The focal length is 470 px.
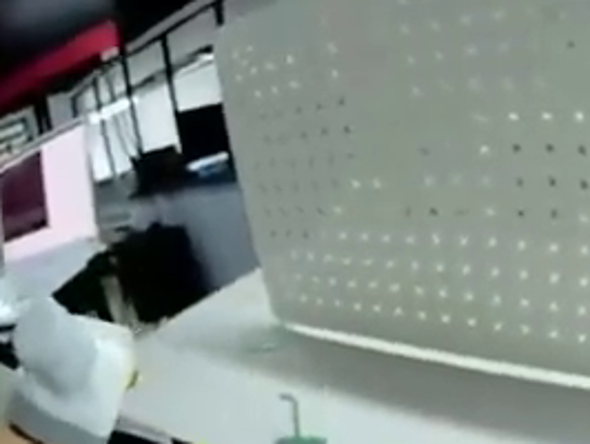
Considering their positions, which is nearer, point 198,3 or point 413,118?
point 413,118

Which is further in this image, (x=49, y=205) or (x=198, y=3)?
(x=198, y=3)

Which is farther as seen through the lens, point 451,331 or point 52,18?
point 52,18

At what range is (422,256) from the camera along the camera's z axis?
1.334ft

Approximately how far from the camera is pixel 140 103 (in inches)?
225.95

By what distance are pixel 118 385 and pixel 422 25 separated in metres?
0.326

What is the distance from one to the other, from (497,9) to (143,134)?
6.049 metres

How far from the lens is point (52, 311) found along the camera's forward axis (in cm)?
22.0

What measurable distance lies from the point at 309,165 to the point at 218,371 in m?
0.252

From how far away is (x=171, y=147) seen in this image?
3.073 meters

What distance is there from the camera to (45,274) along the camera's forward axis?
2.512 feet

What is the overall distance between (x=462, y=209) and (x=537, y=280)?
8.5 centimetres

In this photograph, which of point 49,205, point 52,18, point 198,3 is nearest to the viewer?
point 52,18

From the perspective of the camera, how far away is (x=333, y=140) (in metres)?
0.436

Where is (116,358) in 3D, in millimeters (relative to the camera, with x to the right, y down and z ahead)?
(-100, 68, 236)

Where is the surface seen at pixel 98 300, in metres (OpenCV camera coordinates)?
(-0.440, 0.152, 0.970)

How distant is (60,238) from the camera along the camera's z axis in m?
0.842

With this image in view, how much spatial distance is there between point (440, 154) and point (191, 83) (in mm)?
5240

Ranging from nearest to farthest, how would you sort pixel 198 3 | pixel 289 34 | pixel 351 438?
pixel 351 438 → pixel 289 34 → pixel 198 3

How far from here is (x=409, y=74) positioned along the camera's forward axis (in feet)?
1.189

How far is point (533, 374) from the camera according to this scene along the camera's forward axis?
0.359m

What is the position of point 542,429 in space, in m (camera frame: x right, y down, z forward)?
(0.186, 0.156, 0.297)

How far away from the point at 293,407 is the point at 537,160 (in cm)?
29.9
